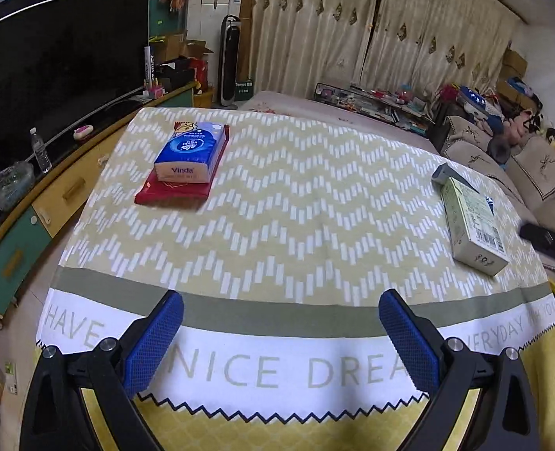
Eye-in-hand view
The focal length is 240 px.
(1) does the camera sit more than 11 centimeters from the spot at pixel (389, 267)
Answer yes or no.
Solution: yes
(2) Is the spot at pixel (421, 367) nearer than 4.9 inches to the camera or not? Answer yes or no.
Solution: yes
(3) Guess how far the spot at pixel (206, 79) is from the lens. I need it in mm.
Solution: about 1818 millimeters
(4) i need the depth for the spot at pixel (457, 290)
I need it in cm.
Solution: about 16.6 centimeters
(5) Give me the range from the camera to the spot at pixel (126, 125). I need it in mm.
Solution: about 1112 millimeters
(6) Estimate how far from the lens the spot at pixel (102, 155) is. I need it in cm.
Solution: about 101.5 centimeters
